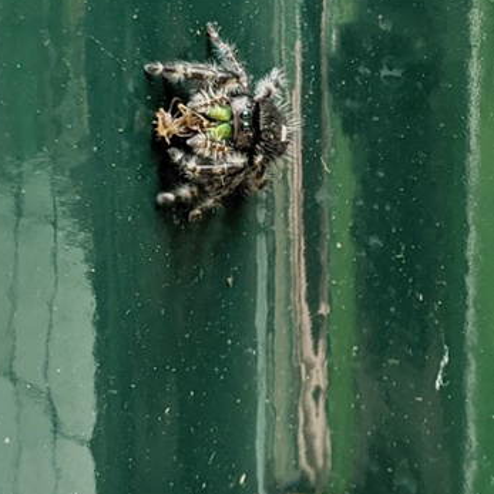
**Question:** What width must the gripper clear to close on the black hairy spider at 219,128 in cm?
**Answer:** 1.5

